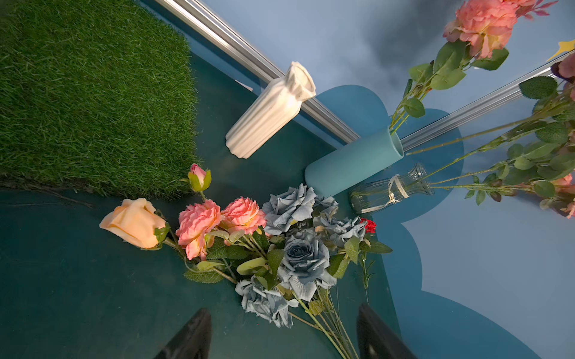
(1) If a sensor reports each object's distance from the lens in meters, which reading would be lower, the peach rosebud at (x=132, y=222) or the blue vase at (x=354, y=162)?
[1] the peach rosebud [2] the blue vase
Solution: [1] the peach rosebud
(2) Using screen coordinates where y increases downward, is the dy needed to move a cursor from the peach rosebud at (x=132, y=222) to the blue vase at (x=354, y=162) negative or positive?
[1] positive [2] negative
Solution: [2] negative
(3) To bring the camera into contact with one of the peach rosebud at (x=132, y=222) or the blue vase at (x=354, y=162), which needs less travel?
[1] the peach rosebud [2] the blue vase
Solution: [1] the peach rosebud
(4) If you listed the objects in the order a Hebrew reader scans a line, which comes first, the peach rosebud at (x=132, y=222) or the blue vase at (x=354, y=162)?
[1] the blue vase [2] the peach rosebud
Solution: [1] the blue vase
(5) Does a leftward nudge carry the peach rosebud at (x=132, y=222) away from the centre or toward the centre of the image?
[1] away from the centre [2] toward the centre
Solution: [1] away from the centre
